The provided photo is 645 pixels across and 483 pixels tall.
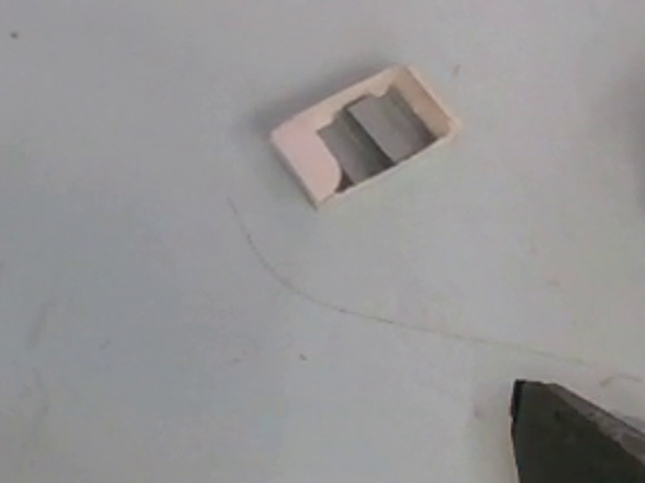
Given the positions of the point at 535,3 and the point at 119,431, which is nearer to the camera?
the point at 119,431

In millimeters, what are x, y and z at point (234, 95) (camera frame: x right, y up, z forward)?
(-31, 50, 346)

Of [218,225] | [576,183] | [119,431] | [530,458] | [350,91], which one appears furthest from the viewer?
[576,183]

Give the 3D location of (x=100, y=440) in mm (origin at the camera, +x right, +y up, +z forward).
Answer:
(-64, -57, 279)

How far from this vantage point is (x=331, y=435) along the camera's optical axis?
300mm

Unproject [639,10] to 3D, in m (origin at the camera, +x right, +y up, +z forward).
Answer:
(0.128, 0.094, 0.422)

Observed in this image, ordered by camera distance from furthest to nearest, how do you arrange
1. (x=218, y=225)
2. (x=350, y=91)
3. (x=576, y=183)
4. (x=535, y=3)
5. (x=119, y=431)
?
(x=535, y=3), (x=576, y=183), (x=350, y=91), (x=218, y=225), (x=119, y=431)

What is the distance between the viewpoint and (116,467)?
27.7 centimetres

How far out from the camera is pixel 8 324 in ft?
0.940

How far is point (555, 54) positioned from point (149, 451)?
22.5 centimetres

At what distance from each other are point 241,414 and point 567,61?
19.8cm

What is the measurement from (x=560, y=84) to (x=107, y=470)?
228 mm

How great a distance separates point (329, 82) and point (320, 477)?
0.471ft

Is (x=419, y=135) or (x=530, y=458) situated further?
(x=419, y=135)

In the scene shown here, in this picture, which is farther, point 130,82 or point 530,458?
point 130,82

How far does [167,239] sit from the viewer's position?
31.4 centimetres

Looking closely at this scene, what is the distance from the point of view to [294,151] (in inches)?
12.80

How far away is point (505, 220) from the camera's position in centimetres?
35.5

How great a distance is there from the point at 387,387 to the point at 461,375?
2.6 cm

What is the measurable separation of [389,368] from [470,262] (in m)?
0.051

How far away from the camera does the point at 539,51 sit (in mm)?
396

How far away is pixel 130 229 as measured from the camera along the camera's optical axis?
1.022ft

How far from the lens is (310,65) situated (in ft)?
1.187
